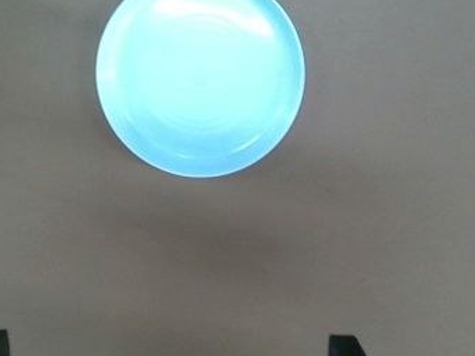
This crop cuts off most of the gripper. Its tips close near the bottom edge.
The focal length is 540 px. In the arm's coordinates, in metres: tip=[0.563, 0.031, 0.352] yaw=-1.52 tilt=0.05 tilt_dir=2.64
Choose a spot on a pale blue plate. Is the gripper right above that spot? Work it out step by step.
Pale blue plate: at (201, 67)
Going straight down, the gripper lands at: (204, 155)
Offset right in the picture ≈ -0.002 m
Offset up in the picture ≈ 0.080 m
Picture right, in the arm's axes = (cos(yaw), sin(yaw)) = (cos(-1.52), sin(-1.52)) = (0.051, -0.999)
Picture up, in the arm's axes = (-sin(yaw), cos(yaw)) = (0.999, 0.051)
Move = offset right × picture right + offset up × picture up = -0.002 × (0.051, -0.999) + 0.080 × (0.999, 0.051) = (0.080, 0.006) m
Goal = tip + move = (0.563, 0.031) + (0.080, 0.006) = (0.643, 0.037) m
Length of the move = √(0.080² + 0.006²) = 0.080 m
Lined up (within 0.02 m)? 0.080 ≥ 0.02, so no
